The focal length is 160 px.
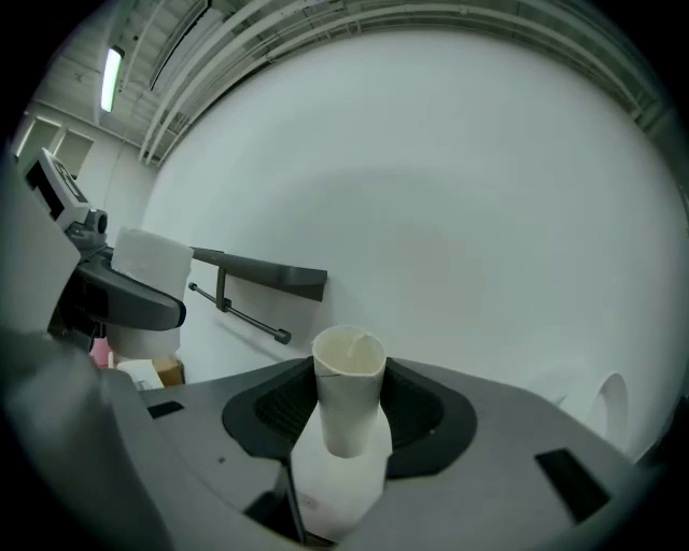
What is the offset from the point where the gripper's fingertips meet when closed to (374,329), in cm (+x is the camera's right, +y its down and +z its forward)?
(4.4, 2.3, 11.2)

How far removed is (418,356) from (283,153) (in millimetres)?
469

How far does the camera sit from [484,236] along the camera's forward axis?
0.580ft

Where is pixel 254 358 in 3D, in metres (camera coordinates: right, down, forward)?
(-0.188, 0.169, 0.281)

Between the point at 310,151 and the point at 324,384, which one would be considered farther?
the point at 310,151

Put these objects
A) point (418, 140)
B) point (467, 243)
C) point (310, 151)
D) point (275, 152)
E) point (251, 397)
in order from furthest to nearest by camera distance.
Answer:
point (275, 152)
point (310, 151)
point (418, 140)
point (467, 243)
point (251, 397)

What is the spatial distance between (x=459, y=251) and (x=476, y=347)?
13.1cm

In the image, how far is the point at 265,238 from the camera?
29.6cm

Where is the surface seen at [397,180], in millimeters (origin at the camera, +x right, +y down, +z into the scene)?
(76, -144, 218)

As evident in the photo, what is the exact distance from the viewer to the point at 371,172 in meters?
0.232

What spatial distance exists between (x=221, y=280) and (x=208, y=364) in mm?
328

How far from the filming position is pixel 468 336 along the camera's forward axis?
0.581 ft

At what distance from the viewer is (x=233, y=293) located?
0.315 meters

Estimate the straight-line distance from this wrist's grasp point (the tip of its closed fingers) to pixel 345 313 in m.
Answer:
0.127

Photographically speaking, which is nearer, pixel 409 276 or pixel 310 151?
pixel 409 276

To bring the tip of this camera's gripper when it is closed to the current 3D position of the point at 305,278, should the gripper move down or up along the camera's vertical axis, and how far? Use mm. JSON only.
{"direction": "up", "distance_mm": 50}

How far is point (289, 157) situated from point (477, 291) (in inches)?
16.58

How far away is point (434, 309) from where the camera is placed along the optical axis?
7.66 inches

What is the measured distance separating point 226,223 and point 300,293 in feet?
0.990

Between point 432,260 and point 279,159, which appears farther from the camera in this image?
point 279,159

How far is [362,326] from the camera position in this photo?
0.735 ft

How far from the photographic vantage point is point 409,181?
21.2 cm

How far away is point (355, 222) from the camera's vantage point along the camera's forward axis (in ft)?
0.775

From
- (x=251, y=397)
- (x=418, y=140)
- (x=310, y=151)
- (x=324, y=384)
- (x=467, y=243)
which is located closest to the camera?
(x=251, y=397)

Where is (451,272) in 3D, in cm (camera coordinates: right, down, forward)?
(13.6, -0.4, 19.0)

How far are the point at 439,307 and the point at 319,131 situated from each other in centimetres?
40.1

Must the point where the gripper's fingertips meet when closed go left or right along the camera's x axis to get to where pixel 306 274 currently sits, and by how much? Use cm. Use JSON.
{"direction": "left", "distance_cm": 4.3}
